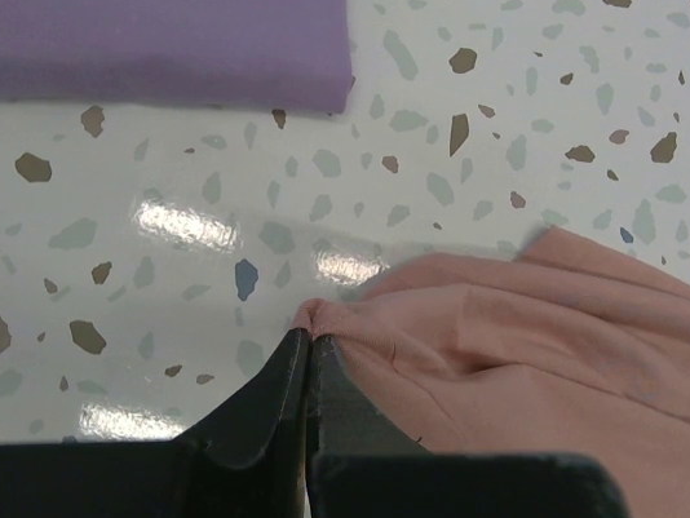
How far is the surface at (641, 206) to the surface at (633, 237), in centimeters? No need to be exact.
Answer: About 2 cm
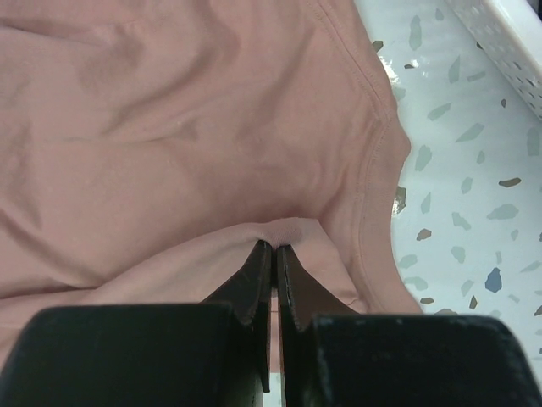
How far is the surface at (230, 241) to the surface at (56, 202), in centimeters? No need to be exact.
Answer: About 14 cm
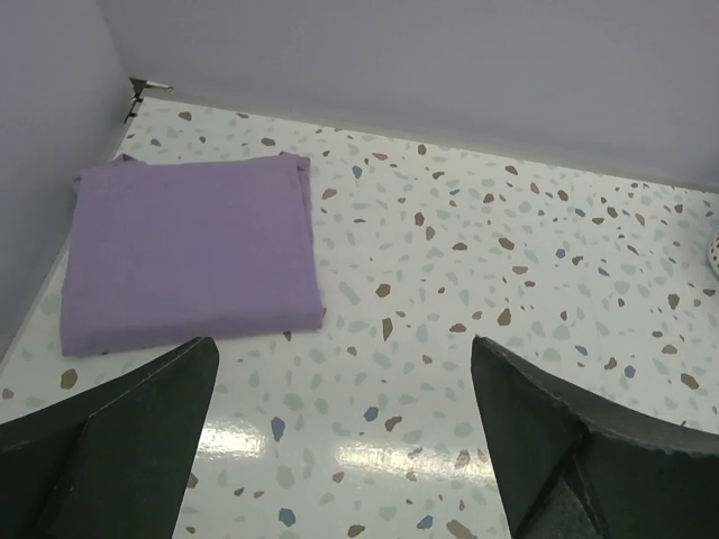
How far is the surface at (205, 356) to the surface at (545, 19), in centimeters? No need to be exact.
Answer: About 53 cm
